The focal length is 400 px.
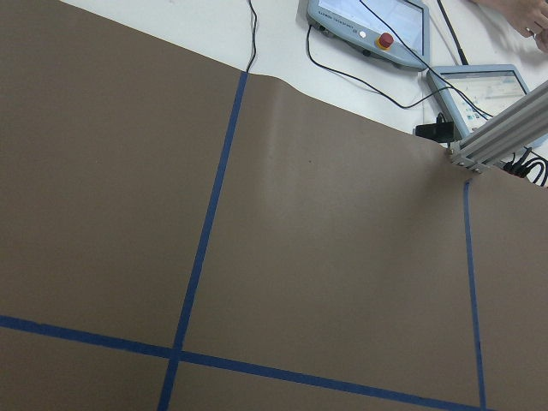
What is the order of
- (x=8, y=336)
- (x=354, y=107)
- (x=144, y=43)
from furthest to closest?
(x=354, y=107)
(x=144, y=43)
(x=8, y=336)

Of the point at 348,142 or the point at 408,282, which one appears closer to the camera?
the point at 408,282

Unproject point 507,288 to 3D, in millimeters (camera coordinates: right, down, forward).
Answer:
(355, 124, 605)

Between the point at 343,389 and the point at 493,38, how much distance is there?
41.42 inches

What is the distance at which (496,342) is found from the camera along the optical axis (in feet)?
1.834

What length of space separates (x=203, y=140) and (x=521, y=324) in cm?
53.3

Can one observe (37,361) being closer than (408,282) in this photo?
Yes

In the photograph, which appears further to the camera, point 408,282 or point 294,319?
point 408,282

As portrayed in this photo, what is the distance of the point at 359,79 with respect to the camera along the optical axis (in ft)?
2.707

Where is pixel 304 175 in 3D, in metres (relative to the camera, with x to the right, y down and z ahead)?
(0.042, -0.045, 0.553)

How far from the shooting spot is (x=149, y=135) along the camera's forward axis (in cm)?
49.4

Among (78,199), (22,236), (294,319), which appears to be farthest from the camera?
(294,319)

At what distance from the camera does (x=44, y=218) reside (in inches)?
16.34

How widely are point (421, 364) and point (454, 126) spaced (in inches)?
21.11

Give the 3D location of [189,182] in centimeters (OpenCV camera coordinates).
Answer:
(-10.4, -3.1, 48.8)

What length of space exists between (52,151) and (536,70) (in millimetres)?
1212

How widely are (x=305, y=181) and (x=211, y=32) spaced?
1.237 ft

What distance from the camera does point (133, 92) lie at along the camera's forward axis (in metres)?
0.509

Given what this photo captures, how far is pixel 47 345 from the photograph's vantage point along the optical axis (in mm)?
374

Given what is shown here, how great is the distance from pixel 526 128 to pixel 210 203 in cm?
45.5

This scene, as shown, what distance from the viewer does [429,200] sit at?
0.618 metres

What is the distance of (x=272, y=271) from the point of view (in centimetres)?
48.2

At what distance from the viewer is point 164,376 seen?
0.398 metres
